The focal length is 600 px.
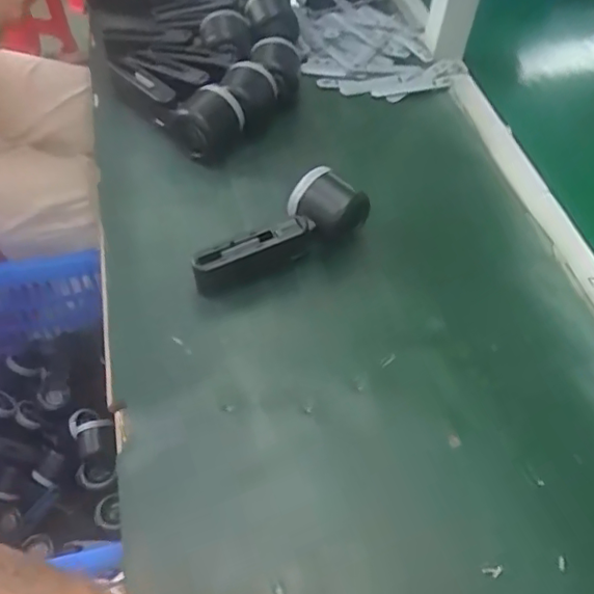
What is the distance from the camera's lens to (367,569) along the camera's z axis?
391mm

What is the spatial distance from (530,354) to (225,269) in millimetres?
257

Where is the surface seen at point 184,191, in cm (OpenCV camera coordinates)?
(-11.3, -10.6, 60.7)

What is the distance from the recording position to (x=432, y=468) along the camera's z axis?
433 millimetres

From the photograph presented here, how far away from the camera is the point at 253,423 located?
1.468ft

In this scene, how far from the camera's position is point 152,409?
452 millimetres

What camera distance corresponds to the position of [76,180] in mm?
933

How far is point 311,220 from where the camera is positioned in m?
0.515

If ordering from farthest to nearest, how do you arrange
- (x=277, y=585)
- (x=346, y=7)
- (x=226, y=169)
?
(x=346, y=7) → (x=226, y=169) → (x=277, y=585)

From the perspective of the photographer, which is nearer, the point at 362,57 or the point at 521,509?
the point at 521,509

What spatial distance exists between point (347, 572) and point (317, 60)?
0.569 meters

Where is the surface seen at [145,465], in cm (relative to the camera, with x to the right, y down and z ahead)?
(-10.7, 11.9, 42.5)

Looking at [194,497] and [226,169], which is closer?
[194,497]

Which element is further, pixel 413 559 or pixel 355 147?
pixel 355 147

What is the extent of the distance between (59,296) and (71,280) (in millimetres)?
45

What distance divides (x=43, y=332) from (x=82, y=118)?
0.368 m

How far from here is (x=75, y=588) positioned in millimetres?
311

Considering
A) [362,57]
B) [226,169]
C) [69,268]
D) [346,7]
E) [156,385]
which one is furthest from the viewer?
[69,268]

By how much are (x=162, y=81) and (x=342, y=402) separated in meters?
0.389

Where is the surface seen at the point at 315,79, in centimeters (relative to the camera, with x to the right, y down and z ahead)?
(2.1, -25.4, 70.3)

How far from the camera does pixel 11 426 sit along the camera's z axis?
102.8cm

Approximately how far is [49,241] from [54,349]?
207mm

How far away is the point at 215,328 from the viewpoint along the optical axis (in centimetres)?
49.5
